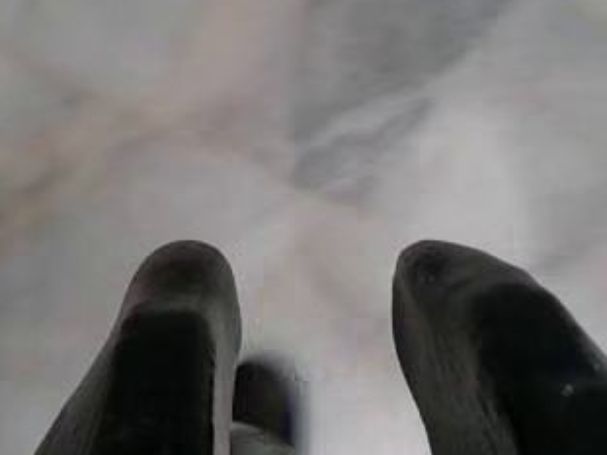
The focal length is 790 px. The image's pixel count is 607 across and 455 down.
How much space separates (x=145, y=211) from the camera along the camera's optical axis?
2.148ft

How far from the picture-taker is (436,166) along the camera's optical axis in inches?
26.56

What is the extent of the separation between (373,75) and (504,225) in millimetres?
168

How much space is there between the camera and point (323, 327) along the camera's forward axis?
0.65 meters

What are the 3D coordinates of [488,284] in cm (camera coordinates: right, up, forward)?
(1.8, -0.6, 8.0)

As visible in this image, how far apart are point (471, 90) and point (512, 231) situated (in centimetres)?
12.5

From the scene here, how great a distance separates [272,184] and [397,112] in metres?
0.12

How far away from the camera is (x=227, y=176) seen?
26.08 inches

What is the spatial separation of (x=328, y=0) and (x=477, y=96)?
0.506 ft

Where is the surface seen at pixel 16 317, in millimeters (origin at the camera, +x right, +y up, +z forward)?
(-239, -75, 635)

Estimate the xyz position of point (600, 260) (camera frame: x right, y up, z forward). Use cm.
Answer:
(24.4, -2.8, 67.6)

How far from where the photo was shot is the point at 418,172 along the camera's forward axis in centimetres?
67.3

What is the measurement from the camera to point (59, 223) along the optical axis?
2.130 feet

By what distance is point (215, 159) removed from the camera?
66.4 cm

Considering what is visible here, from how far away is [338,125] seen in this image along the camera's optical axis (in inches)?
26.54

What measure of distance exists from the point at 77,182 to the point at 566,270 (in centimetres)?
41.7

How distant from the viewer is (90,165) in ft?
2.16
